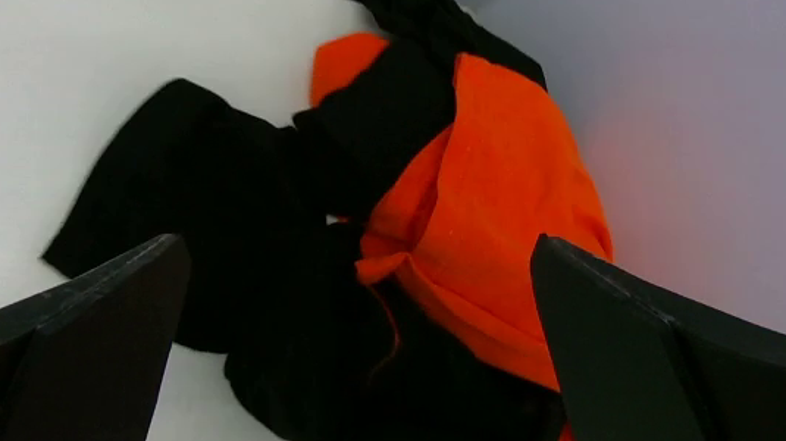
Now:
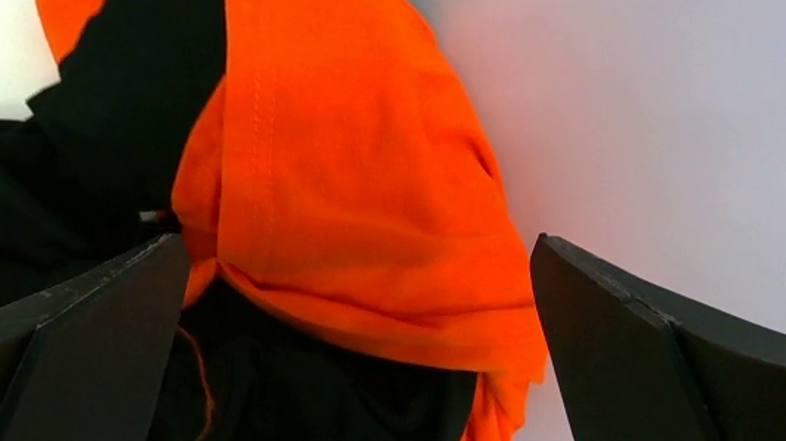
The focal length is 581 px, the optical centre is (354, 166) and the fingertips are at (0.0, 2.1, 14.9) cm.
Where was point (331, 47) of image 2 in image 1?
[518, 132]
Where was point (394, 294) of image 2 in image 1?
[528, 319]
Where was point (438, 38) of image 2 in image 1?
[580, 153]
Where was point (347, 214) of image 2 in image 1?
[508, 249]
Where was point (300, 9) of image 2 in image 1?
[501, 102]
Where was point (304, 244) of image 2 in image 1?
[474, 261]
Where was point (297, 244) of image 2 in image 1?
[469, 260]
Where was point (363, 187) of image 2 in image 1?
[524, 233]
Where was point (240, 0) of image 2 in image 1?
[466, 86]
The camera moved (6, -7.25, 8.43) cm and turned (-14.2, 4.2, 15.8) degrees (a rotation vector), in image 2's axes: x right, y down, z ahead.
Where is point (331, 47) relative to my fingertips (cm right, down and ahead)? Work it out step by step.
Same point in image 1: (518, 132)
Lens distortion: small
Without the rotation = (518, 132) rotated by (14.2, -4.2, -15.8) degrees = (445, -54)
Shift in x = 445 − 331 = 114 px
Pixels from centre = 445 − 354 = 91 px
Depth = (focal length × move right − pixels from centre × move ahead) ÷ shift = (581 × 6 − 91 × 8.43) ÷ 114 = (3486 − 767.13) ÷ 114 = 2718.87 ÷ 114 = 23.8 cm
Right of the camera = (x − centre x) × depth ÷ focal length = (331 − 354) × 23.8 ÷ 581 = -0.9 cm
Down from the camera = (y − centre y) × depth ÷ focal length = (47 − 166) × 23.8 ÷ 581 = -4.9 cm
From the fingertips = (right, down, depth) − fingertips = (-0.9, -4.9, 23.8) − (0.0, 2.1, 14.9) = (-0.9, -7.0, 8.9) cm
Between the fingers? no
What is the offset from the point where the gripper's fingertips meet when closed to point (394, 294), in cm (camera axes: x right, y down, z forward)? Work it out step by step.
Same point in image 1: (528, 319)
Lens distortion: small
Without the rotation = (528, 319) rotated by (14.2, -4.2, -15.8) degrees = (493, 127)
Shift in y = 127 − 294 = -167 px
Pixels from centre = 127 − 166 = -39 px
Depth = (focal length × move down − pixels from centre × move ahead) ÷ shift = (581 × (-7.25) − (-39) × 8.43) ÷ (-167) = (-4212.25 − (-328.77)) ÷ (-167) = -3883.48 ÷ (-167) = 23.3 cm
Right of the camera = (x − centre x) × depth ÷ focal length = (394 − 354) × 23.3 ÷ 581 = 1.6 cm
Down from the camera = (y − centre y) × depth ÷ focal length = (294 − 166) × 23.3 ÷ 581 = 5.1 cm
From the fingertips = (right, down, depth) − fingertips = (1.6, 5.1, 23.3) − (0.0, 2.1, 14.9) = (1.6, 3.0, 8.4) cm
Between the fingers? no
